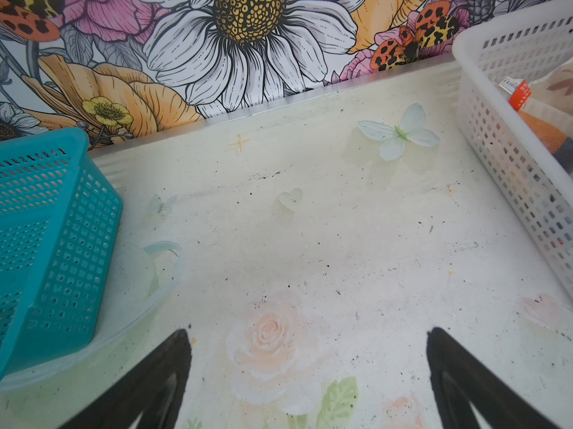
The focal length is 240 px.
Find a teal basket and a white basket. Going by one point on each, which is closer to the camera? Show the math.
Teal basket: pixel (47, 201), depth ≈ 36.0 cm
White basket: pixel (520, 45), depth ≈ 30.1 cm
Comparison: 30.1 < 36.0
Closer to the camera: white basket
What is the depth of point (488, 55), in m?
0.300
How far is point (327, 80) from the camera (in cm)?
44.4
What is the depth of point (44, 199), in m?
0.357
